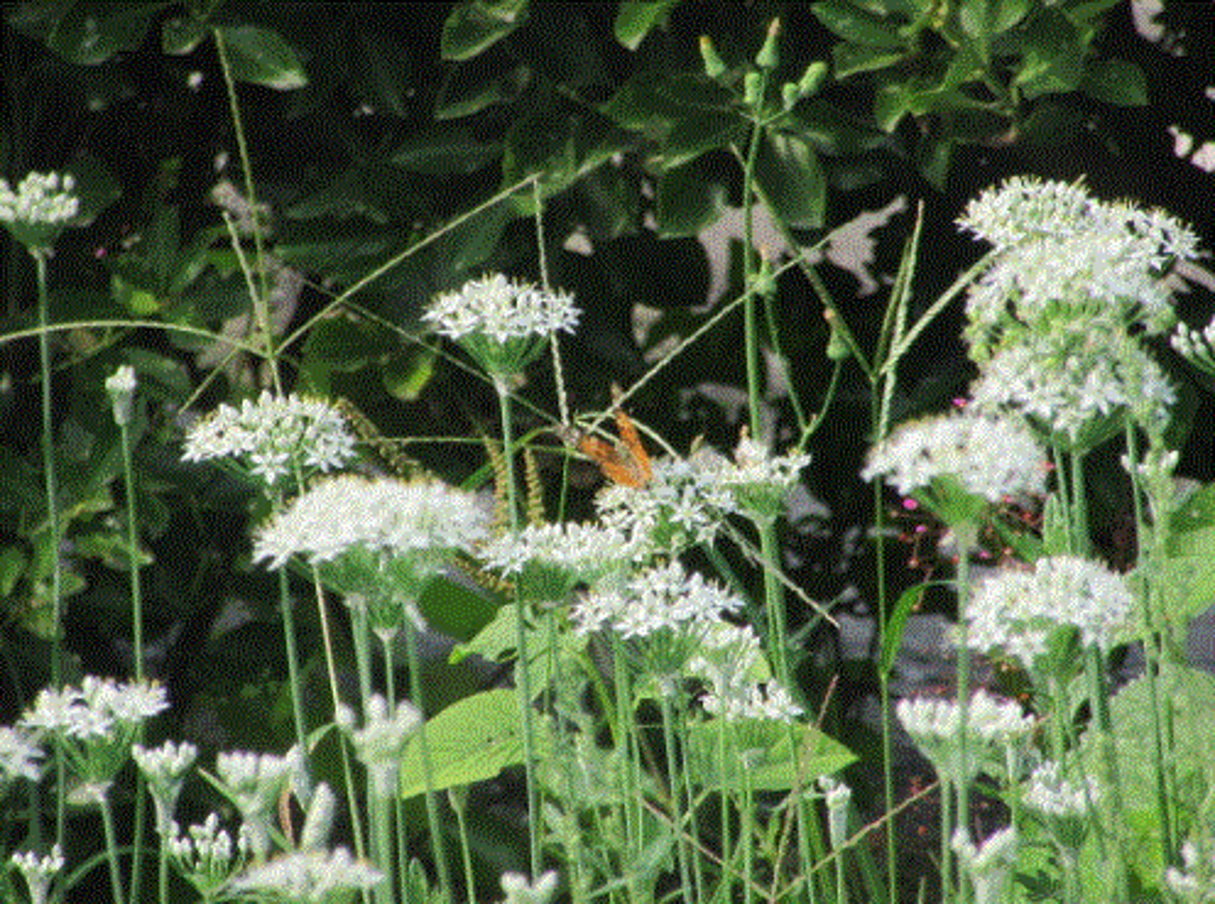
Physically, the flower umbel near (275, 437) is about 5 cm in length.
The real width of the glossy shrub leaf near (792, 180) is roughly 3 cm.
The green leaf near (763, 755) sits 83 cm from the camera.
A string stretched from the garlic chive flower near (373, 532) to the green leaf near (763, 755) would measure 20 cm.
